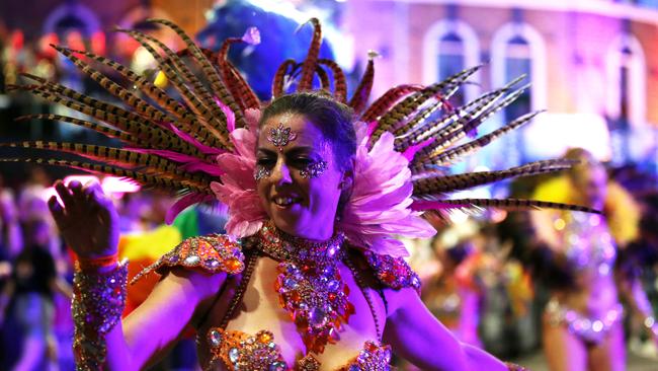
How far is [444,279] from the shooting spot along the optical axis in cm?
952

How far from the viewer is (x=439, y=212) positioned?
2797mm

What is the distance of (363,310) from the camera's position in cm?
245

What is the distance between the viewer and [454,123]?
2.83m

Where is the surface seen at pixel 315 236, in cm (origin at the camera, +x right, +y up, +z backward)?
(-3, -13, -239)

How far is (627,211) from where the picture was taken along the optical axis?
635 centimetres

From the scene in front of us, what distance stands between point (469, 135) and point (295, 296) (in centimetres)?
83

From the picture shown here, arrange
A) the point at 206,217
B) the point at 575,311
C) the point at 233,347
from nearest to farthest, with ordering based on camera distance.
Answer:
the point at 233,347 → the point at 206,217 → the point at 575,311

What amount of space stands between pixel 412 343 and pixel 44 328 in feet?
19.1

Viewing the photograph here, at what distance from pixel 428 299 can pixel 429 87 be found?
669 cm

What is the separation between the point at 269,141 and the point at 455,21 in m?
23.1

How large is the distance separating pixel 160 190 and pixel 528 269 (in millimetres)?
4323

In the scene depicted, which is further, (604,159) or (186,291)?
(604,159)

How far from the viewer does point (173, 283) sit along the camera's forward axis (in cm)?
220

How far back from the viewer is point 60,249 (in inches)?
329

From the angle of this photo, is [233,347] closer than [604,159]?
Yes

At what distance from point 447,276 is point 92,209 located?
7.90 metres

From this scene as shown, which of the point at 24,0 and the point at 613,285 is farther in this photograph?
the point at 24,0

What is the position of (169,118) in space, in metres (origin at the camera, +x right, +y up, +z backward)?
(-0.42, 0.18, -2.52)

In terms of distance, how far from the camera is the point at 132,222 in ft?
26.0

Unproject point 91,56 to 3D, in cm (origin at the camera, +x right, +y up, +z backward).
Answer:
(-63, 34, -256)

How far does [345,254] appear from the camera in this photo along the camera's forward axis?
256cm

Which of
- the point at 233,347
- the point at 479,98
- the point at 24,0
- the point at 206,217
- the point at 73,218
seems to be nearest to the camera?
the point at 73,218
